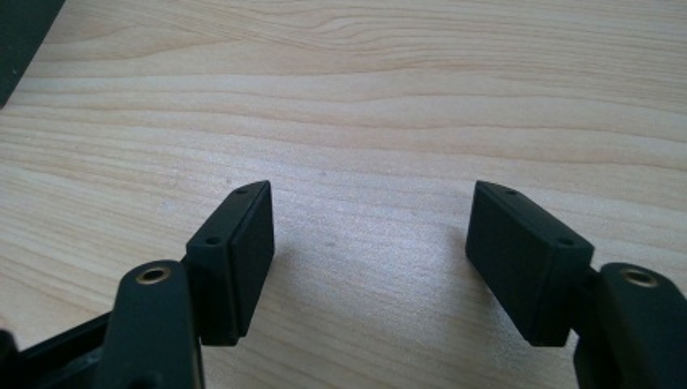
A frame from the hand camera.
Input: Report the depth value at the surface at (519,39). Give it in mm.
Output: Around 151 mm.
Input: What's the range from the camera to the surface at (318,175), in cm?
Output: Around 12.1 cm.
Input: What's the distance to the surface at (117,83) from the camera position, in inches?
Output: Around 5.9 in.
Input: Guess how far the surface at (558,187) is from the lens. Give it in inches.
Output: Around 4.5 in.
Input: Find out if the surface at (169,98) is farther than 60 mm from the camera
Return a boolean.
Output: True
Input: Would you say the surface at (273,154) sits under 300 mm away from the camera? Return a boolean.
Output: True
